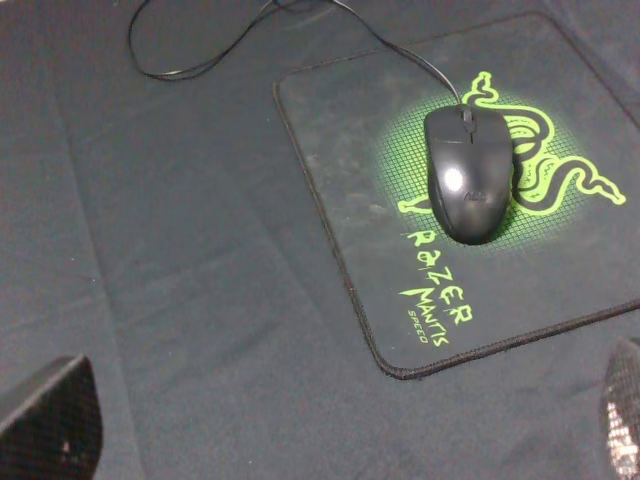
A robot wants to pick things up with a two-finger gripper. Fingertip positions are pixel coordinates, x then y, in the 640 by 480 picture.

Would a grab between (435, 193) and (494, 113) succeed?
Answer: No

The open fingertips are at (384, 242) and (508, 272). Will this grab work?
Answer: No

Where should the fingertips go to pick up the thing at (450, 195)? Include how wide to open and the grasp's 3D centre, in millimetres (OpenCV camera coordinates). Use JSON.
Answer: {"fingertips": [[409, 178], [522, 177]], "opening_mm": 77, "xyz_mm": [98, -45, 423]}

